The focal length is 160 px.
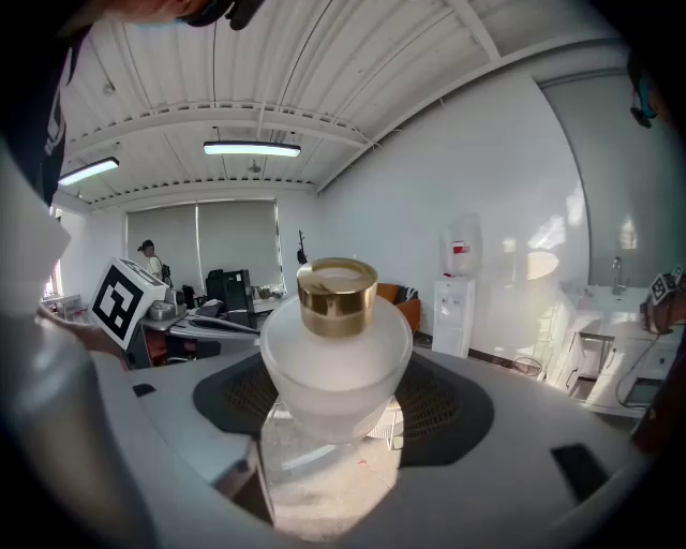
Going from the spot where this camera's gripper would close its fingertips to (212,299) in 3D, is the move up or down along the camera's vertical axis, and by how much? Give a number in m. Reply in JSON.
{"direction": "down", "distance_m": 0.492}

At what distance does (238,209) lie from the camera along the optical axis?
115.08 inches

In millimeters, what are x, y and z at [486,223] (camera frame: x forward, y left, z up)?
(1099, -1249, 397)

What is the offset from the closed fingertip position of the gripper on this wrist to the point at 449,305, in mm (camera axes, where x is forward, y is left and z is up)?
(1108, -925, -253)

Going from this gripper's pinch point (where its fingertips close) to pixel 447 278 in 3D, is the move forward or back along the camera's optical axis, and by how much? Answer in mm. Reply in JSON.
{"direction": "forward", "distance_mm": 1151}

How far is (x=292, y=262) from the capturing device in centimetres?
346.4

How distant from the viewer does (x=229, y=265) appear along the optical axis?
2.89 meters

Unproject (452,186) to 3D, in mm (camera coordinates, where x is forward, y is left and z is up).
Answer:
(1291, -1080, 812)

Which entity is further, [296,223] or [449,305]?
[296,223]

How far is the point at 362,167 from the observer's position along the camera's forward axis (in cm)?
233.0

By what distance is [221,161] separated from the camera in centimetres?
192.9

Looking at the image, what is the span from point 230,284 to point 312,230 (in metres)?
2.10

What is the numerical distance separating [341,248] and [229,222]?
2.36 metres

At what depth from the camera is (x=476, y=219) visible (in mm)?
1166

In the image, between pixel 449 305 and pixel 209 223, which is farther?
pixel 209 223

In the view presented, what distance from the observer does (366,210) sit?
2419 millimetres

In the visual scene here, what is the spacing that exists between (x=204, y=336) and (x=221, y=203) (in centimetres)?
377.8

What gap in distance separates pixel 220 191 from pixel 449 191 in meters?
3.81

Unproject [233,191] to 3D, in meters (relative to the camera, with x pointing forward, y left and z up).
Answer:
(2.744, 2.224, 1.591)

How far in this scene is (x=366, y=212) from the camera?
2.42 m

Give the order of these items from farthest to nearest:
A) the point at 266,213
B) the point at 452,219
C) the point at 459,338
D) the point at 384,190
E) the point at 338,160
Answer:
1. the point at 266,213
2. the point at 338,160
3. the point at 384,190
4. the point at 452,219
5. the point at 459,338

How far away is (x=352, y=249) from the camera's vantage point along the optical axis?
2856 millimetres

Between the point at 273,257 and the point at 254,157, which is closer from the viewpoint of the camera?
the point at 254,157

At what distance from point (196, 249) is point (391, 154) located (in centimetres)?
376.4

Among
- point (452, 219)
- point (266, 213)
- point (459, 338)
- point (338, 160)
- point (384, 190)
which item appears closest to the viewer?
point (459, 338)

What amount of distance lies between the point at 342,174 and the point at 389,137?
121.3cm

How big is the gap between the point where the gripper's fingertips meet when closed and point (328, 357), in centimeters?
5.7
